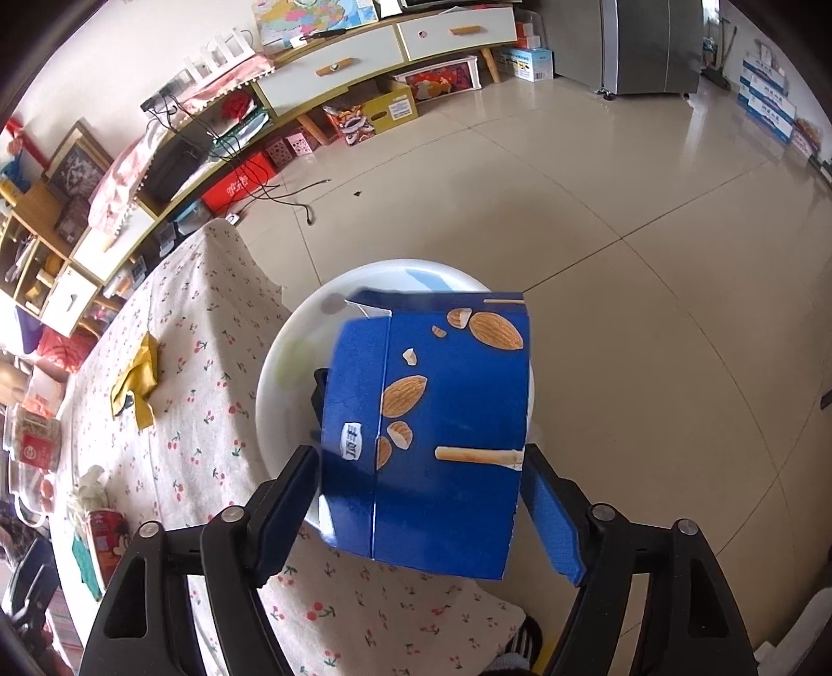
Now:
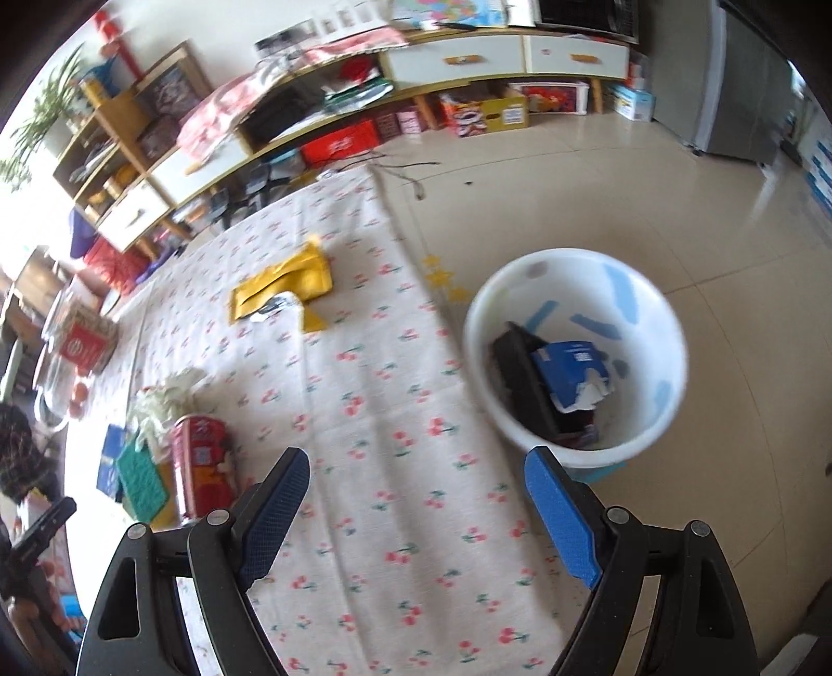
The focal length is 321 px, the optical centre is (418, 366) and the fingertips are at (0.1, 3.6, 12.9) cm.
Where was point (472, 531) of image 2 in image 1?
[274, 609]
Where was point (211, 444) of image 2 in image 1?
[106, 533]
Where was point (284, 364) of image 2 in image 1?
[142, 456]
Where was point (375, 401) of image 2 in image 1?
[191, 487]
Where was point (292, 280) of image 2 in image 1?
[137, 374]
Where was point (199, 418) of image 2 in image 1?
[97, 512]
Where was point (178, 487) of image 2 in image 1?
[95, 569]
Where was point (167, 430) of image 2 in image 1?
[85, 523]
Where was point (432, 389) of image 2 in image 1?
[226, 472]
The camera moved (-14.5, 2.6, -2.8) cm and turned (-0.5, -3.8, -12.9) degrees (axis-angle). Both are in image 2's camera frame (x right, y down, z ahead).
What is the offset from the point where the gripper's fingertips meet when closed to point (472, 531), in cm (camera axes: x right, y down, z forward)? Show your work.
In image 1: (274, 609)
Lens distortion: too large to triangulate
Estimated depth ≈ 17.8 cm
Right of the camera ≈ 3.4 cm
Down from the camera ≈ 10.2 cm
From the fingertips = (right, down, depth) - fingertips = (3.4, 10.2, 17.8) - (0.1, 3.6, 12.9) = (3.3, 6.6, 4.9) cm
Between the fingers? no
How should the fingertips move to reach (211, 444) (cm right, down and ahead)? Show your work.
In image 1: (106, 533)
Lens distortion: too large to triangulate
Estimated depth ≈ 20.1 cm
Right of the camera ≈ -15.6 cm
Down from the camera ≈ 5.9 cm
From the fingertips = (right, down, depth) - fingertips = (-15.6, 5.9, 20.1) - (0.1, 3.6, 12.9) = (-15.7, 2.3, 7.2) cm
Between the fingers? no
